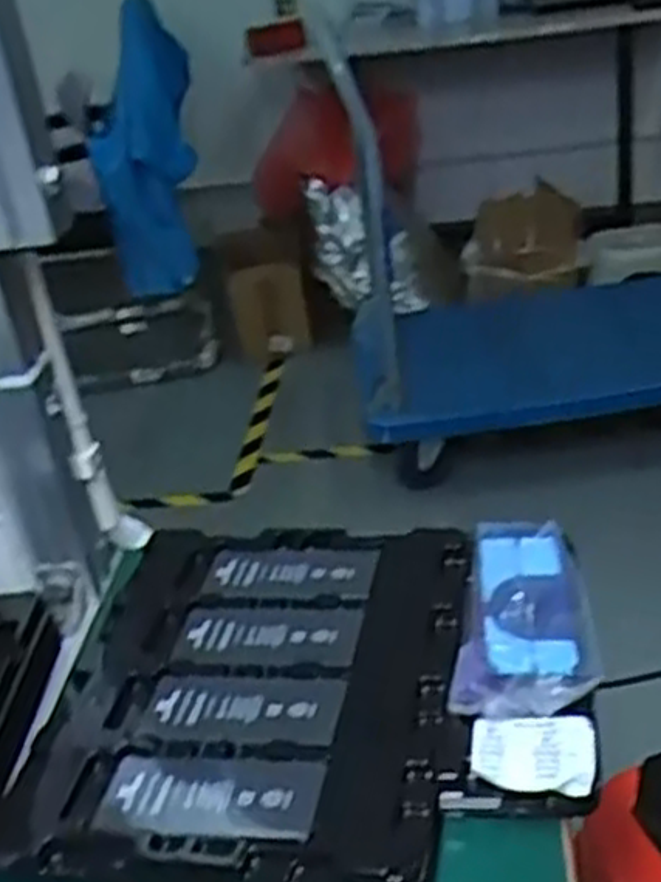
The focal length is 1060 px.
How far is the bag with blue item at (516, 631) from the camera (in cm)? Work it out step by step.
Edges: (525, 522), (525, 716)
Real span ≈ 11.0 cm
Span in pixels = 716 − 522 = 194 px
Depth = focal length × real span / span in pixels = 1060 × 11.0 / 194 = 60.1 cm
